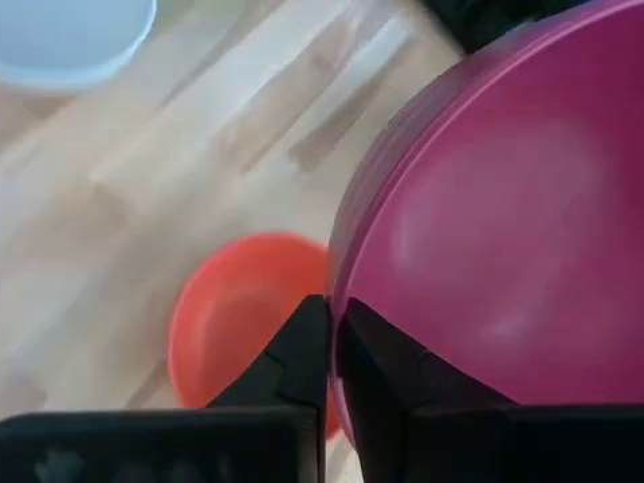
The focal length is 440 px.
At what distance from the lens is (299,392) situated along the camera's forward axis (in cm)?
6.2

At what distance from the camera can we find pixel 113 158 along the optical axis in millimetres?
317

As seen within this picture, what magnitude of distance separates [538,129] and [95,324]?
289 millimetres

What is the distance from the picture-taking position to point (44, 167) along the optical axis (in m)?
0.293

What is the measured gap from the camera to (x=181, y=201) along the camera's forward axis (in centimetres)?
33.7

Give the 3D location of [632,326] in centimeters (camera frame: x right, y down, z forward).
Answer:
(10.2, 2.8, 14.9)

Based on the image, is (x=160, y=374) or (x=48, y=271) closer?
(x=48, y=271)

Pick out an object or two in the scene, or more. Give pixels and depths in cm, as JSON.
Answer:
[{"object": "red bowl", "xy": [242, 315], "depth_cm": 33.7}]

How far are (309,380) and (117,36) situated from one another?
322mm

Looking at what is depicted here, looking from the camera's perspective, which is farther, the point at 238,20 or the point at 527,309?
the point at 238,20

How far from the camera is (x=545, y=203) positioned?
0.458ft

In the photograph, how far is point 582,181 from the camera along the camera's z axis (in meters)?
0.138

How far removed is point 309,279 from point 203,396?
117 millimetres

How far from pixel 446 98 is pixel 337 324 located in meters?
0.052

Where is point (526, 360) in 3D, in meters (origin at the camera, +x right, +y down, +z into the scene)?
(0.068, 0.040, 0.149)

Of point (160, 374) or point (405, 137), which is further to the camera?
point (160, 374)

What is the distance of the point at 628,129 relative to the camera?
129 millimetres

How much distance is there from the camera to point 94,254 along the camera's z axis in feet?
0.988
